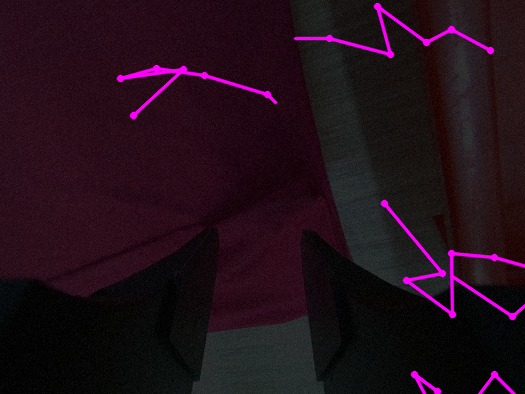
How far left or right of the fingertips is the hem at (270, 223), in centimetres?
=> right 0.7
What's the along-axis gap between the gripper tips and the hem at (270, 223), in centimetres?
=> 2.1
